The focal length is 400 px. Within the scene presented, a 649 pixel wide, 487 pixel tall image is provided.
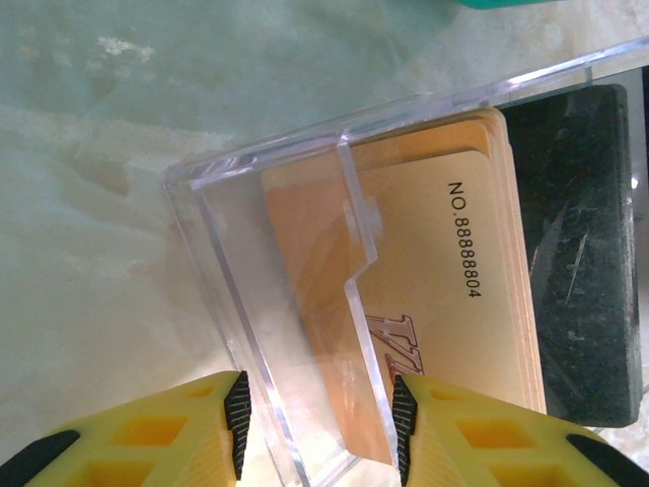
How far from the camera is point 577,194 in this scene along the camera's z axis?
0.276 feet

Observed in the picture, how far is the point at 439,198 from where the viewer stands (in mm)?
79

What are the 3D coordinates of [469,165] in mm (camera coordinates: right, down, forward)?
(28, -15, 74)

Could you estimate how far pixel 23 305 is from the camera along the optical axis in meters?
0.08

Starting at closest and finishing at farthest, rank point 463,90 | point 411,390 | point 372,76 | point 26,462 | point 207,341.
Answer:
1. point 26,462
2. point 411,390
3. point 207,341
4. point 372,76
5. point 463,90

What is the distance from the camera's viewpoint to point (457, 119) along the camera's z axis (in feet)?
0.24

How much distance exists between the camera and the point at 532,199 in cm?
8.8

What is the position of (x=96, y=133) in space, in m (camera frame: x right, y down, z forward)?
(-0.048, -0.024, 0.085)

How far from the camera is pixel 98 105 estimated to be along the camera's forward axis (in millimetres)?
85

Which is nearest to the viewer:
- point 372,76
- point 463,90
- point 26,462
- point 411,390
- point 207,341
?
point 26,462

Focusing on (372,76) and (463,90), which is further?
(463,90)

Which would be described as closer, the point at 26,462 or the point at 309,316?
the point at 26,462

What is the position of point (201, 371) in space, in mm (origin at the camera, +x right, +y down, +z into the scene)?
(-30, 32, 103)

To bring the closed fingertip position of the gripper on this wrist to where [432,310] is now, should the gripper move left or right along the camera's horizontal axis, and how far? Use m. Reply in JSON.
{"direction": "right", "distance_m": 0.025}

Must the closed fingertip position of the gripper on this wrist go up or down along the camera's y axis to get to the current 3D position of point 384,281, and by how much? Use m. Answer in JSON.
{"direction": "up", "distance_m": 0.026}

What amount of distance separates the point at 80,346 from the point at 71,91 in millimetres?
54

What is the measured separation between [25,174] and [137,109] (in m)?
0.03

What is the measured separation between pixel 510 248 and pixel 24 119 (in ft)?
0.33

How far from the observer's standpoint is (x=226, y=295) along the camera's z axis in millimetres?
105

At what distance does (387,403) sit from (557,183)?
7.1 centimetres

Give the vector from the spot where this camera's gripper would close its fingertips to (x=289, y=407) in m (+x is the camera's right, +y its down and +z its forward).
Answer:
(-0.009, 0.014, 0.026)

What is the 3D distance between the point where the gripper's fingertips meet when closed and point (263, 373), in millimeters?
26

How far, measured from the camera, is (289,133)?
11.2cm

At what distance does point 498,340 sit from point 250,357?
0.210ft

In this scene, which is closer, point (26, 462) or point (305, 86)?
point (26, 462)

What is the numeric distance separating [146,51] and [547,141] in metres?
0.09

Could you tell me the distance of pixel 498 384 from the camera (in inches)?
3.48
